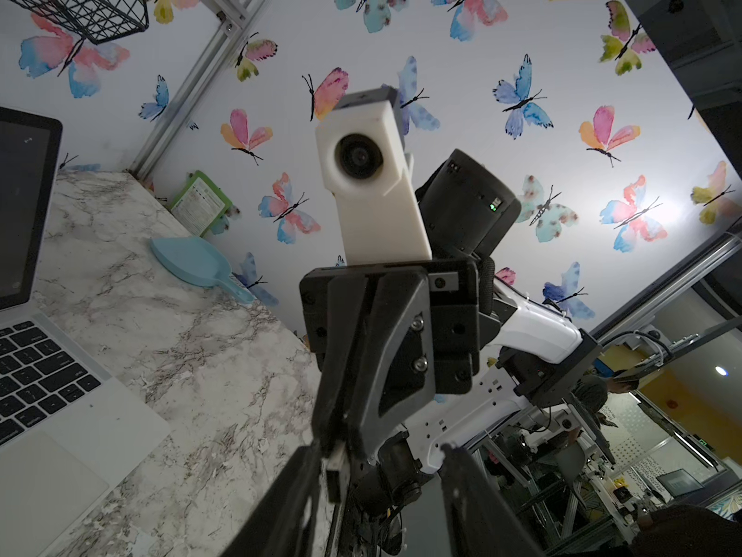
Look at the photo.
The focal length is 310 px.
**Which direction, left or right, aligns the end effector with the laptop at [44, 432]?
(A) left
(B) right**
(A)

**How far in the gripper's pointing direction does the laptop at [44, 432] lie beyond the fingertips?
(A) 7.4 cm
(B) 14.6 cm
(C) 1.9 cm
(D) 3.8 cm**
(B)

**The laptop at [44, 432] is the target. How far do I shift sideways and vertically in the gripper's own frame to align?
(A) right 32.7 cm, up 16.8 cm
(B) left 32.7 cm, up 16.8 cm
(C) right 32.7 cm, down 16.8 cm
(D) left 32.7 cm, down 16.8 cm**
(D)

